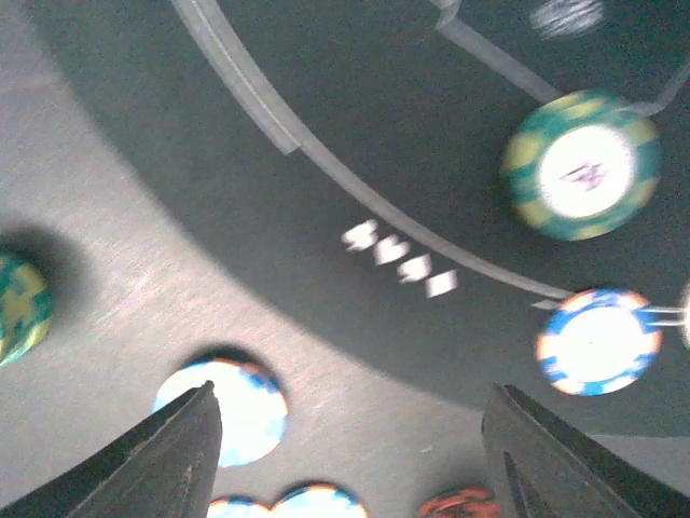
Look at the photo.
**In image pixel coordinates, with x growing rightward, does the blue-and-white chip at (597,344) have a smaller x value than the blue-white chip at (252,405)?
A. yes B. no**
B

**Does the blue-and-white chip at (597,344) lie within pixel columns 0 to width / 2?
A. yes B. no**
B

